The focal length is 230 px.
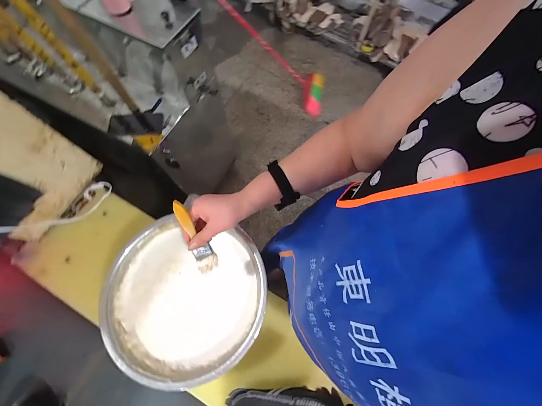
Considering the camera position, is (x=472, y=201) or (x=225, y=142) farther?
(x=225, y=142)

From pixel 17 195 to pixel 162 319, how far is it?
42.5 centimetres

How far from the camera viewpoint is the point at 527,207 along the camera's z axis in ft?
0.401

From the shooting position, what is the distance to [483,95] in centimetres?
14.5

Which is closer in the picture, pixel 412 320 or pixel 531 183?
pixel 531 183

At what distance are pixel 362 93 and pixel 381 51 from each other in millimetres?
287

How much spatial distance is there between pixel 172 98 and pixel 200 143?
71.0cm

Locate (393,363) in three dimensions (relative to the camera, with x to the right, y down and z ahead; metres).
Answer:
(0.101, 0.132, 0.189)

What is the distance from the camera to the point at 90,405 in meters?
0.529

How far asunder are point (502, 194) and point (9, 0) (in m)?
0.979

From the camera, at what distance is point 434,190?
159 millimetres

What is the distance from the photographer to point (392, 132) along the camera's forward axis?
0.237m

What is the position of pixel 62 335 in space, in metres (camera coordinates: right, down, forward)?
(-0.543, 0.346, 0.599)

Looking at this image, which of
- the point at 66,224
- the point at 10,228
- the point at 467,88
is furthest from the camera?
the point at 66,224

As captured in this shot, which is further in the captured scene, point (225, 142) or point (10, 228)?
point (225, 142)

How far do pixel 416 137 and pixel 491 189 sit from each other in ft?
0.211

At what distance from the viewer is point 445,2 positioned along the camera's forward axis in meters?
1.303

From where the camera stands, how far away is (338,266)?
0.231 m

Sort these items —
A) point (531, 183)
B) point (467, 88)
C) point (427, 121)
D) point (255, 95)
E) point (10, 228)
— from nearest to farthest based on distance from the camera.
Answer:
point (531, 183) → point (467, 88) → point (427, 121) → point (10, 228) → point (255, 95)

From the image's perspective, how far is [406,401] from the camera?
0.181m

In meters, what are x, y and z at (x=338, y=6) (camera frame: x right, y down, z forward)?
(0.610, -1.771, 2.070)

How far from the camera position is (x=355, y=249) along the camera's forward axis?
21.1 cm

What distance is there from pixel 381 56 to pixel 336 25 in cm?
47.0
